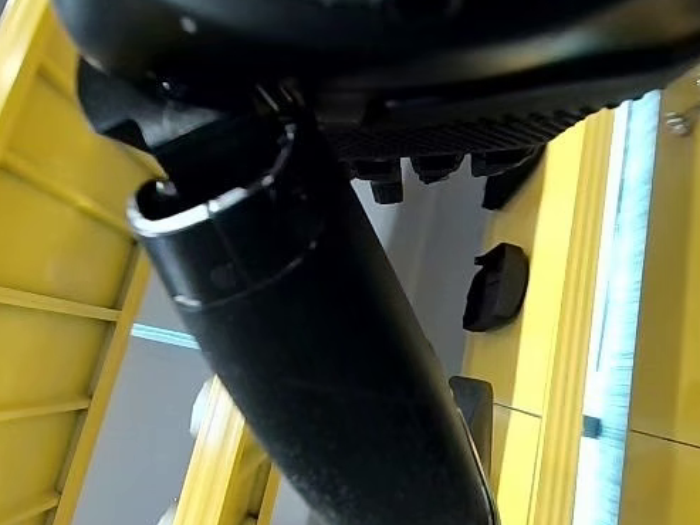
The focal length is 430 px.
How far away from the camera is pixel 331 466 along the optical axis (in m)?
0.079

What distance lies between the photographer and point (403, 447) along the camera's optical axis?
0.258 feet

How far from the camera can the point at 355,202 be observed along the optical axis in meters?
0.073

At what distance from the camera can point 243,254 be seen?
0.065 metres

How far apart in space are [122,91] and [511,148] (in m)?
0.069

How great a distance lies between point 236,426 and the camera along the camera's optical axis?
489 millimetres

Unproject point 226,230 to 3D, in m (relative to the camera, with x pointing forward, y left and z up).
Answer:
(0.064, 0.018, 0.005)

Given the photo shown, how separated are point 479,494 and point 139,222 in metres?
0.090

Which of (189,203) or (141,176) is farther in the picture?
(141,176)

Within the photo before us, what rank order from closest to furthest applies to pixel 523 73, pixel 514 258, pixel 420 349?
pixel 523 73 < pixel 420 349 < pixel 514 258

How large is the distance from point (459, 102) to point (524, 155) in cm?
4.8

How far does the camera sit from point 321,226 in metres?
0.068

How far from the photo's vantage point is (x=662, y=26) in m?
0.047

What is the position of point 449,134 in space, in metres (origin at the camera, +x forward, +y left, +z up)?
(0.076, -0.018, 0.023)

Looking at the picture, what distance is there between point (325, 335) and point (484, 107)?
0.044m

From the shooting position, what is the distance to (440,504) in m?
0.087

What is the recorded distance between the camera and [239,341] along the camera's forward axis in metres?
0.069

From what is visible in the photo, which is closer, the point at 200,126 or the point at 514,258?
the point at 200,126

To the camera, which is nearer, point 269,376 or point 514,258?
point 269,376

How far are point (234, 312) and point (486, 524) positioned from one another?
81mm

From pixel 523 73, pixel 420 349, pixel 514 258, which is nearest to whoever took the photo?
pixel 523 73

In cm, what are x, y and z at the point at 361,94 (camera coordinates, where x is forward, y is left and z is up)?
(6.3, -0.2, 2.4)
